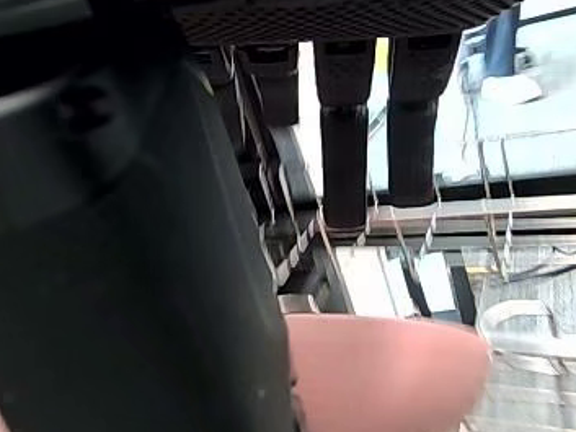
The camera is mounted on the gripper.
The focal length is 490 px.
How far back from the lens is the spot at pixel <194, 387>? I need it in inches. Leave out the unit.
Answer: 2.7
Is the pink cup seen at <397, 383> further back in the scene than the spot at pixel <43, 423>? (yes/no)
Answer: Yes.
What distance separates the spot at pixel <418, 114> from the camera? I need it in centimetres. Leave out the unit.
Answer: 15.0
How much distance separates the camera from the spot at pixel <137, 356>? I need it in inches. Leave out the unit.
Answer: 2.5
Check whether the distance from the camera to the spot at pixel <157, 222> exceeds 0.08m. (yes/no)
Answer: No.
